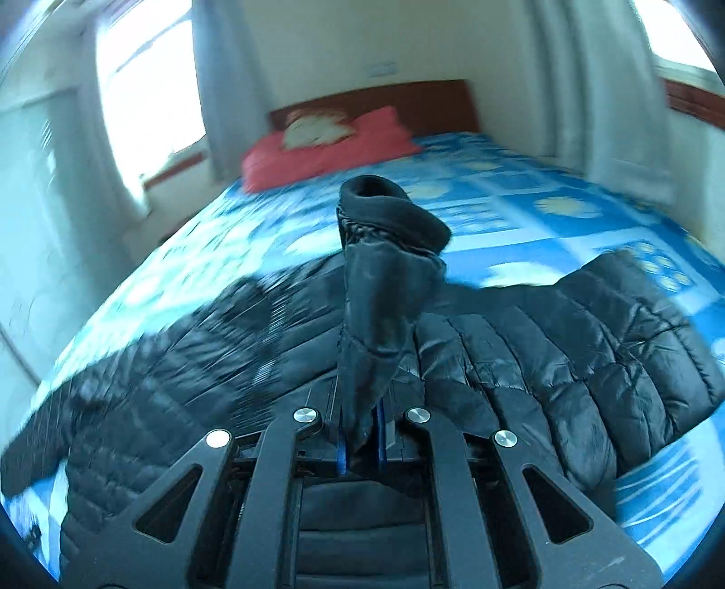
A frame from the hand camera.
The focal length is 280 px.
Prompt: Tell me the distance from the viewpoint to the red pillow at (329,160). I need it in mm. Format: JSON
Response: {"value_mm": 1063}

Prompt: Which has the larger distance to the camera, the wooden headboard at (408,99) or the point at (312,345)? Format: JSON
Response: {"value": "wooden headboard at (408,99)"}

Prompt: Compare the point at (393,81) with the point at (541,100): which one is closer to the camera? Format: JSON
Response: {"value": "point at (541,100)"}

